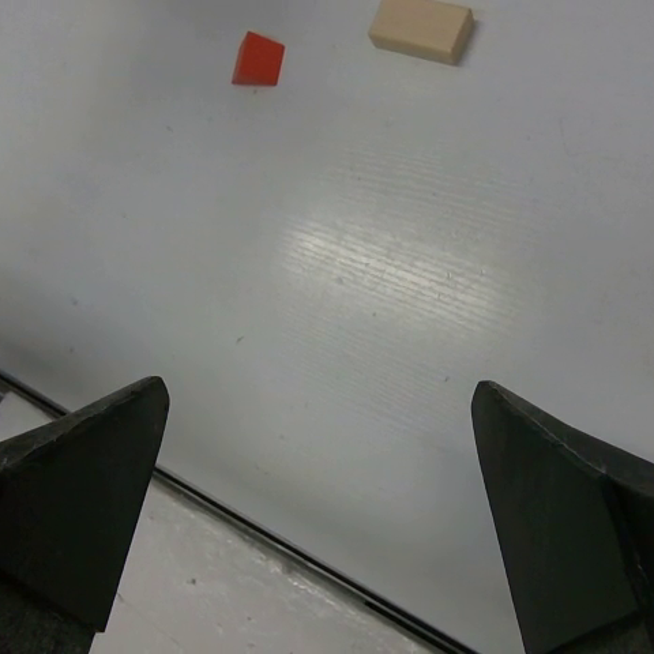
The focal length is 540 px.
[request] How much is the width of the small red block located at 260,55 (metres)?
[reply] Somewhere near 0.031 metres.
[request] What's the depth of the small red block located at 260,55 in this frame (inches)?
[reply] The depth is 14.7 inches.
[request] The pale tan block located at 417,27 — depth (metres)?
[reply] About 0.322 metres.
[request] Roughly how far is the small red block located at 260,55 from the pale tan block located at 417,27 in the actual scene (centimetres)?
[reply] Somewhere around 11.5 centimetres.
